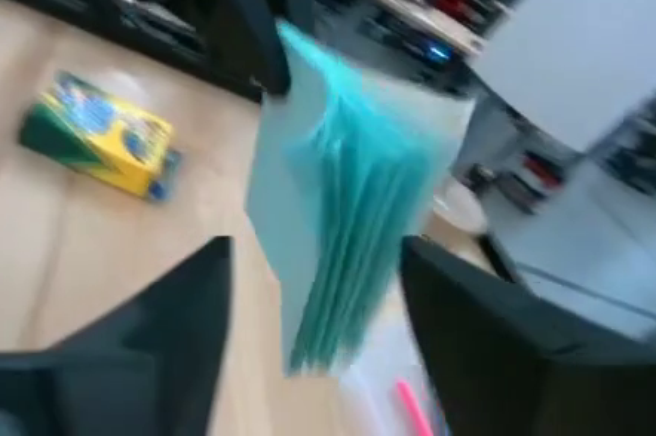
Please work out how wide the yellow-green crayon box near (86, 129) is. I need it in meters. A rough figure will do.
0.10

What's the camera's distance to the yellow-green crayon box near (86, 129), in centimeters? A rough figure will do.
34

